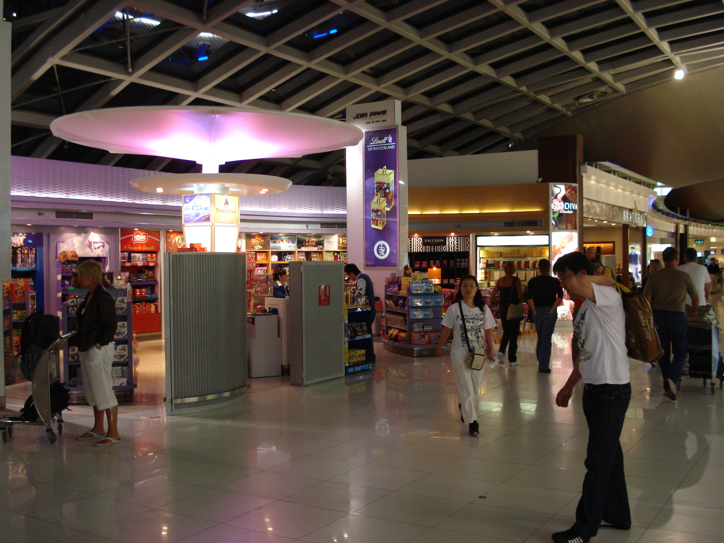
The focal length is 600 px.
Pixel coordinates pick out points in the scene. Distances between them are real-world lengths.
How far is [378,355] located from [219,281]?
4.58m

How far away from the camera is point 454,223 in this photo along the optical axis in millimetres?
14633

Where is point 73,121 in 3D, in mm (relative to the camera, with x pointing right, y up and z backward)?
(-3404, 1767, -7078)

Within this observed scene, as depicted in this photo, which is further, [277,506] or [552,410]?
[552,410]

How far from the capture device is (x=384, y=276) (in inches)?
472

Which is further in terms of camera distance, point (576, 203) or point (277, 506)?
point (576, 203)

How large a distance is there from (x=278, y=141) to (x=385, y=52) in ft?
28.4

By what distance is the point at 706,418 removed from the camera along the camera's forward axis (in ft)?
19.0

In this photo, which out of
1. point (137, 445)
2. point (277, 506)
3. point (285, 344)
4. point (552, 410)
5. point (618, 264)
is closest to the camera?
point (277, 506)

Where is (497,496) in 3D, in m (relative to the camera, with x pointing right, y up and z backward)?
(0.87, -1.44, -3.84)

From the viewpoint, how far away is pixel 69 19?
1181cm

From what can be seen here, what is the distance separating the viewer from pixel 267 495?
396cm

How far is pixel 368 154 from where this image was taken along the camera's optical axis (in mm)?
11656

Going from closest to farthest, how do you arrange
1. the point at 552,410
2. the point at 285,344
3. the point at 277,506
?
the point at 277,506 < the point at 552,410 < the point at 285,344

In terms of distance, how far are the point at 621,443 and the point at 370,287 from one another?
5.10 m

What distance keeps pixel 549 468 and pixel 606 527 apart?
1027 millimetres

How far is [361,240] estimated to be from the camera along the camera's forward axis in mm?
11805

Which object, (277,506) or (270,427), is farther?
(270,427)

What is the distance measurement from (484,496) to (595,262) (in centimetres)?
545

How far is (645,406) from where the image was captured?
6.36 m

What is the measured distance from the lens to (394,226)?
1152 centimetres

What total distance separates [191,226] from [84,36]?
17.2ft

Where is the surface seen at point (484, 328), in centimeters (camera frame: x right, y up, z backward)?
(114, -53, -554)
